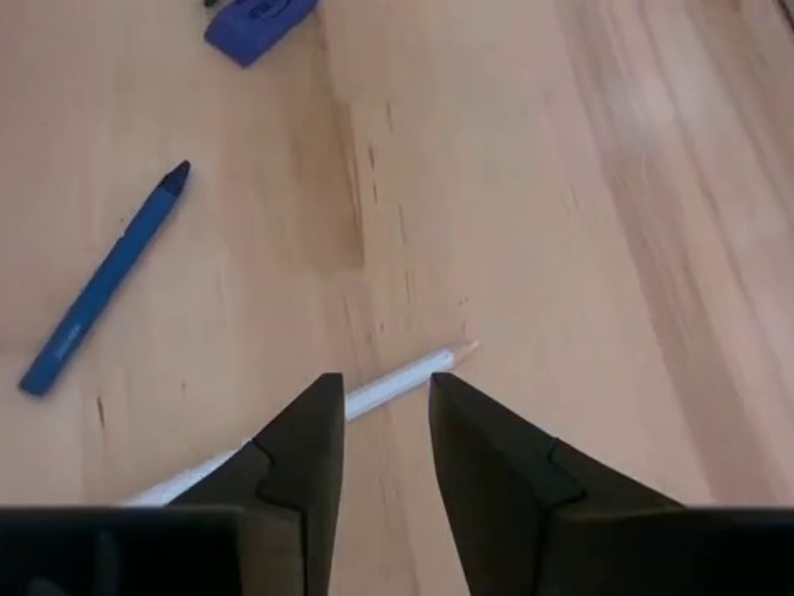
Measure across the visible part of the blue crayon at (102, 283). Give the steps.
True size ~ 8.7 cm
Edge pixels: (29, 393), (186, 161)
Size in pixels = sqrt((186 - 29)**2 + (393 - 161)**2) = 280 px
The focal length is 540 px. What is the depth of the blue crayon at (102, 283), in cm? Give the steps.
Depth = focal length * true size / size in pixels = 540 * 8.7 / 280 = 16.8 cm
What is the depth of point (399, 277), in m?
0.190
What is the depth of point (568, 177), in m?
0.221
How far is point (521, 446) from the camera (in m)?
0.073
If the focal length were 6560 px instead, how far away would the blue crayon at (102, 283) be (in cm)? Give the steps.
Depth = focal length * true size / size in pixels = 6560 * 8.7 / 280 = 203.8 cm
